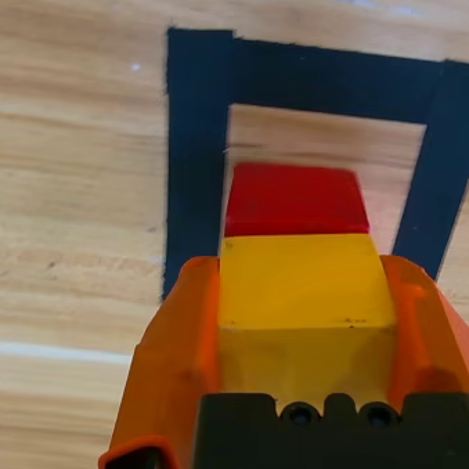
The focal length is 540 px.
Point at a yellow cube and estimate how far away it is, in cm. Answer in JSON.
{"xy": [306, 295], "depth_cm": 12.5}
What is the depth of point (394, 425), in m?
0.079
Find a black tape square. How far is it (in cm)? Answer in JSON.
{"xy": [334, 80], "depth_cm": 16.7}
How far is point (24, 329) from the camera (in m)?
0.218
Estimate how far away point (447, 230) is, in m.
0.193
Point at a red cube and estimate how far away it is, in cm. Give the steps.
Position in the image: (295, 199)
Edge pixels: (230, 200), (362, 196)
Apparent size = √((362 − 230)² + (200 − 196)²) = 132 px
Real size ≈ 3.9 cm
Distance from the camera = focal length × real size ÷ apparent size = 540 × 3.9 ÷ 132 = 16.0 cm
